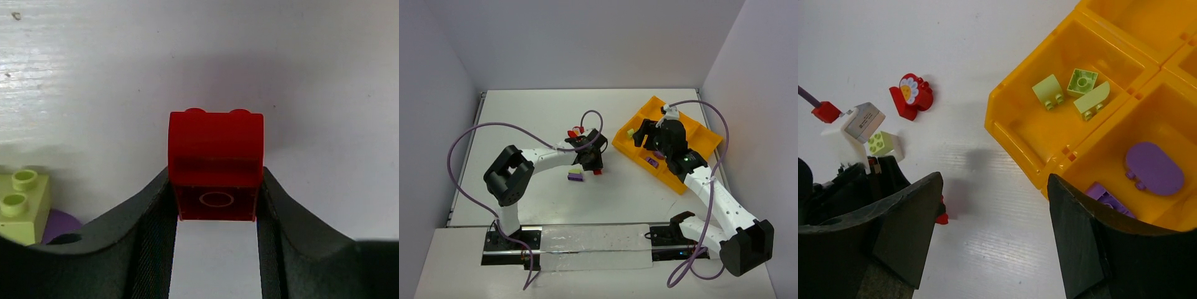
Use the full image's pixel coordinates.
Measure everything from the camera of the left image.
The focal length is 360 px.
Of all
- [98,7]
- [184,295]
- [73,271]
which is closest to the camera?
[73,271]

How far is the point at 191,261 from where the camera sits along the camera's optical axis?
20.0 cm

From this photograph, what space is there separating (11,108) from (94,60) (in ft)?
0.122

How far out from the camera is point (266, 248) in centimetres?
10.9

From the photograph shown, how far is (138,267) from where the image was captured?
3.20 inches

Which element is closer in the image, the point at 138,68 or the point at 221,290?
the point at 138,68

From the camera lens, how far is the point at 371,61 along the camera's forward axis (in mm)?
159

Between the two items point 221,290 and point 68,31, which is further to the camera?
point 221,290

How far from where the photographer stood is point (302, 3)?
0.140 metres

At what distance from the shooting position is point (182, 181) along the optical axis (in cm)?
12.1

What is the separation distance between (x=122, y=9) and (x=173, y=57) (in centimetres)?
2.6

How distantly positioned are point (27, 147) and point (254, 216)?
0.096 m

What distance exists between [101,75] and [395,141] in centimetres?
15.3

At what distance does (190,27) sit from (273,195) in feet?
0.241

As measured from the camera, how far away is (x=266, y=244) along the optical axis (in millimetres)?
106

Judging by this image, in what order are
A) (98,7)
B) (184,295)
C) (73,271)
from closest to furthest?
(73,271), (98,7), (184,295)

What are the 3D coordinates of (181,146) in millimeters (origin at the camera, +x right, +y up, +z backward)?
(-6, 1, -116)

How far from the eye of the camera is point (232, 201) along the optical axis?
0.427ft

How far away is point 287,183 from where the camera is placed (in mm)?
185

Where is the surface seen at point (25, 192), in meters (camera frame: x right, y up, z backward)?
(-0.069, -0.017, -0.150)

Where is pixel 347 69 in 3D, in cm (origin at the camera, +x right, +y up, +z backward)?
(6.9, 3.7, -15.8)
